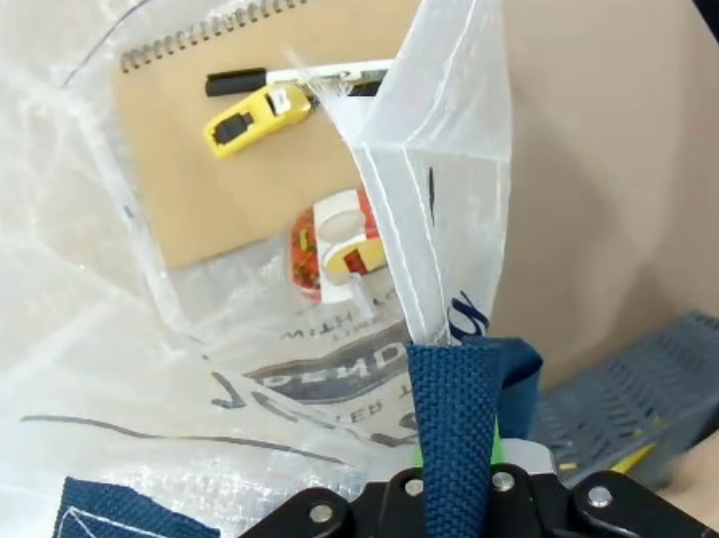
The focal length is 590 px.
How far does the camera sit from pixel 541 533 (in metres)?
0.09

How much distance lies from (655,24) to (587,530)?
34.1 centimetres

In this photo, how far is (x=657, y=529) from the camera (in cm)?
8.3

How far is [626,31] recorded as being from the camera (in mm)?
325

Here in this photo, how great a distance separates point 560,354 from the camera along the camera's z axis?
0.36 m

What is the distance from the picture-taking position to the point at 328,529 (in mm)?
94

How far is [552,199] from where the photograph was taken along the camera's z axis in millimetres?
347

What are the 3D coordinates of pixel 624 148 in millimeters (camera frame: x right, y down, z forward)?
(164, -76, 335)

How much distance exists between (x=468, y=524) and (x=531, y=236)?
0.932 ft

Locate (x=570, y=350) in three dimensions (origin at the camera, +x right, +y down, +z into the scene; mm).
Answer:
(134, 52, 356)

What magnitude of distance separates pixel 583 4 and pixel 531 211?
13.9cm

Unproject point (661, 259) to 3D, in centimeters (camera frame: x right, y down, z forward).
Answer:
(19.1, -0.7, 33.9)

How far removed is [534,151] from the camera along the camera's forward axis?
0.34 metres

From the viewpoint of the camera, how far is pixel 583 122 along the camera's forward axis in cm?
33.8

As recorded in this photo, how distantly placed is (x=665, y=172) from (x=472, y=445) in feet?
1.00

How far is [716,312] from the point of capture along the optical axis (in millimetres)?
335

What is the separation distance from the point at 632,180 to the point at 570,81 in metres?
0.07
